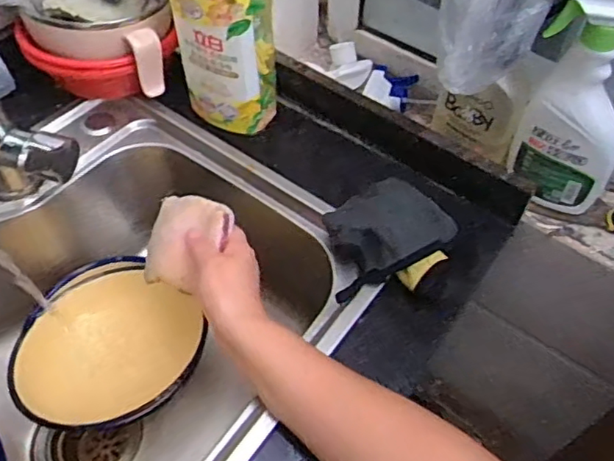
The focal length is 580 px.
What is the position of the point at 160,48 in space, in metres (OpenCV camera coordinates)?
(-0.157, -0.196, 0.620)

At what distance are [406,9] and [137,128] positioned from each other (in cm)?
39.4

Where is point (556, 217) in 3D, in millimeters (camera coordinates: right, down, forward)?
(266, -14, 598)

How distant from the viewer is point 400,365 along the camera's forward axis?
20.53 inches

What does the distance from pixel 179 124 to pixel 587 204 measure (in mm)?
456

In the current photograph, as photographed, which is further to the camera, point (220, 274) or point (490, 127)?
point (490, 127)

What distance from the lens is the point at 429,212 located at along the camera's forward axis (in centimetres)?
56.6

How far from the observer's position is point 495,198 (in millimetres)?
573

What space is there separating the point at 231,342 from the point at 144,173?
0.273 m

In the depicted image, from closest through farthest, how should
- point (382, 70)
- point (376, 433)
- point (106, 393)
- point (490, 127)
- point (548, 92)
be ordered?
1. point (376, 433)
2. point (548, 92)
3. point (490, 127)
4. point (106, 393)
5. point (382, 70)

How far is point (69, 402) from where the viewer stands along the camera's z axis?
2.072 ft

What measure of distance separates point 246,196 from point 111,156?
157mm

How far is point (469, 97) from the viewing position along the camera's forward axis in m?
0.556

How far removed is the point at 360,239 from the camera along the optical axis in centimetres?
54.1

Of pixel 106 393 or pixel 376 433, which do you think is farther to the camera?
pixel 106 393

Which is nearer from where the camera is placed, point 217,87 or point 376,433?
point 376,433

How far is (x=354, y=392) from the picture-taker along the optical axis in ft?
1.395

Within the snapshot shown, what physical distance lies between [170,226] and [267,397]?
20.1cm

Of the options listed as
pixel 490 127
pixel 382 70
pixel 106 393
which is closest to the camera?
pixel 490 127

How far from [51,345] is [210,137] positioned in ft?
0.907

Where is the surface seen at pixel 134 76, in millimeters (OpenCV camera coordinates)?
(-187, -169, 633)

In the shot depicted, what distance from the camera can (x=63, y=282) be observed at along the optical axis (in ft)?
2.238

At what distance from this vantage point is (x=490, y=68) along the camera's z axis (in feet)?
1.655
